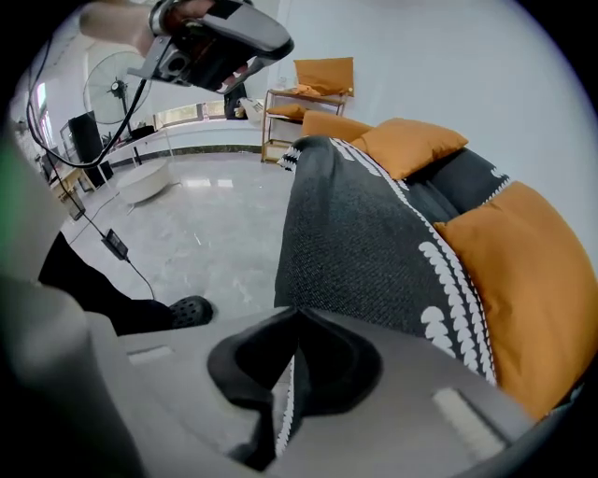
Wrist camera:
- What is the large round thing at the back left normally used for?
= blowing air to cool the room
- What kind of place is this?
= a bright indoor room with a shiny floor
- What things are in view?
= sofa, orange cushions, dark throw, fan, shelf, white round table, cables, a person's foot, gripper
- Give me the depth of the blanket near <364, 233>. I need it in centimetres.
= 21.8
